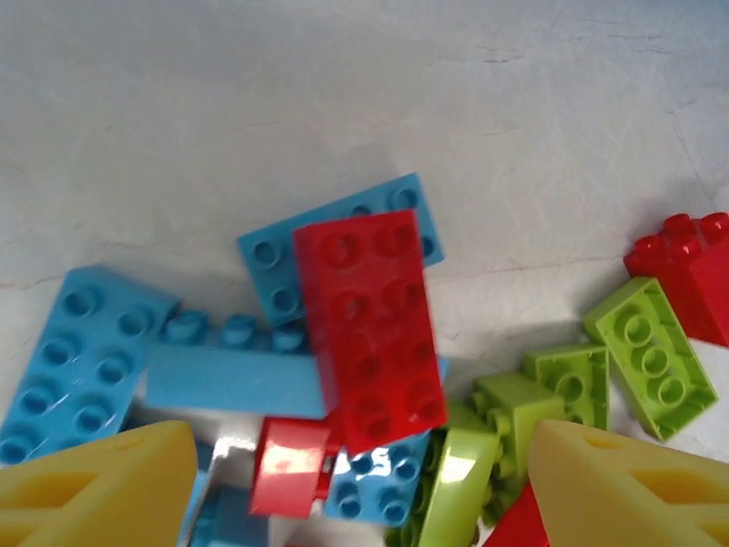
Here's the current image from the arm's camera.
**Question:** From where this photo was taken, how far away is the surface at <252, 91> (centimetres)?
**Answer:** 15.5 cm, roughly.

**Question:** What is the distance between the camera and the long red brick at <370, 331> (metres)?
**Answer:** Its depth is about 0.121 m.

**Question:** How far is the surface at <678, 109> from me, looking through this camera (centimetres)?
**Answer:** About 18.5 cm from the camera.

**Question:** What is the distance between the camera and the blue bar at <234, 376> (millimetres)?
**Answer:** Maybe 133 mm.

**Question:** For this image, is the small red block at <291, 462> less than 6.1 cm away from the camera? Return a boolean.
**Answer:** False

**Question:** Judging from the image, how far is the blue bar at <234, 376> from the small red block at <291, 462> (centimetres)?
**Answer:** roughly 3.3 cm

